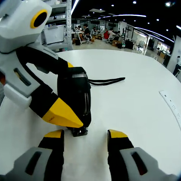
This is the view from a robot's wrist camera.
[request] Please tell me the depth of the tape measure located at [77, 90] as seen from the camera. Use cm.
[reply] About 9.3 cm.
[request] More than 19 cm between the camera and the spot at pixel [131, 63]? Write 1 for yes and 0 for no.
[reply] 1
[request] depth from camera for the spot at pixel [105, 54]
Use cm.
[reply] It's roughly 41.2 cm from the lens.
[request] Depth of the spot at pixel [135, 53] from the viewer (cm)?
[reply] The camera is 58.3 cm from the spot at pixel [135, 53].
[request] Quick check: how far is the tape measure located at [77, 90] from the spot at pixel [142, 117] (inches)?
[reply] It comes to 6.1 in.
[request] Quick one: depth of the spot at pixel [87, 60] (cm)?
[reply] Looks like 33.7 cm.
